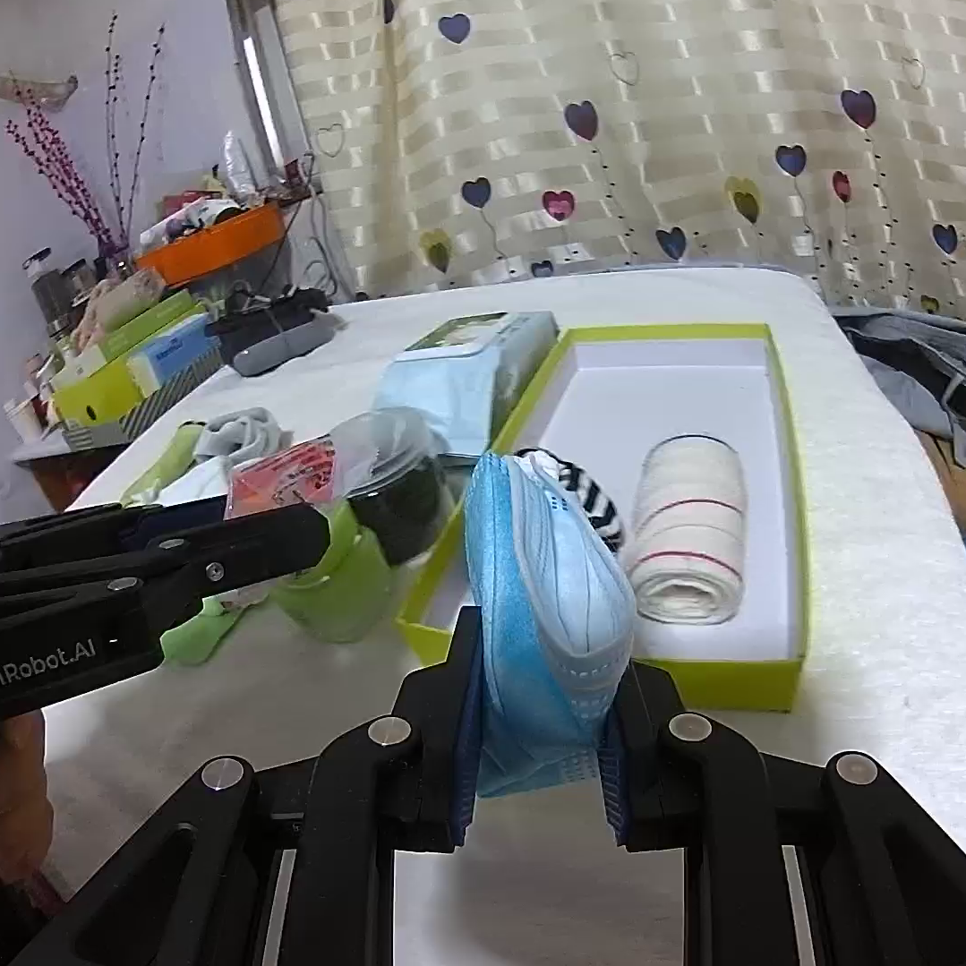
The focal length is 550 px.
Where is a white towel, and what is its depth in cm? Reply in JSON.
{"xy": [686, 549], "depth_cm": 18.8}
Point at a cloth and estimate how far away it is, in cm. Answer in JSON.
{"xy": [875, 92], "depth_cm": 52.9}
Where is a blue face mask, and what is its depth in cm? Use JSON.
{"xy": [551, 594], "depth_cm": 9.4}
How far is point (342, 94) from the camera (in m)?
0.618
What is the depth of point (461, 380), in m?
0.316
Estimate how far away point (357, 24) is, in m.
0.567
